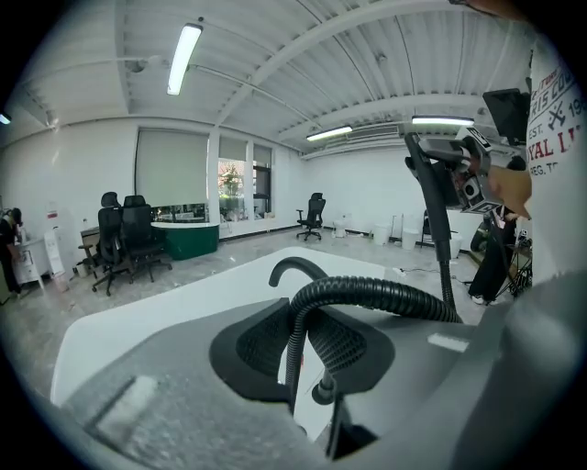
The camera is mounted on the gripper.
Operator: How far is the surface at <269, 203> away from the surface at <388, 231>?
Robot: 11.3 ft
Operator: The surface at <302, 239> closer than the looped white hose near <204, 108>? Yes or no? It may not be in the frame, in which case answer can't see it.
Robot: can't see it
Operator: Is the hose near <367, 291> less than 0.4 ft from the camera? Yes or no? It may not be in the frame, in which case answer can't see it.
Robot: yes
